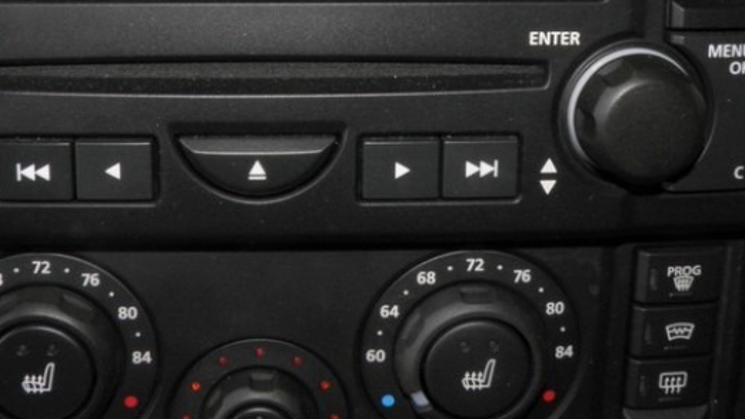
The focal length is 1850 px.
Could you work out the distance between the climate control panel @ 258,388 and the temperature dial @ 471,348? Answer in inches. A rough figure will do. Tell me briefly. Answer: Measured point to point, the climate control panel @ 258,388 and the temperature dial @ 471,348 are 2in apart.
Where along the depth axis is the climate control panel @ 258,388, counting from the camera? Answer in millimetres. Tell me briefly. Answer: The distance between the lens and the climate control panel @ 258,388 is 422mm.
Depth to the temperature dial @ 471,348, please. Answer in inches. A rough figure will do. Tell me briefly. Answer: The depth of the temperature dial @ 471,348 is 16in.
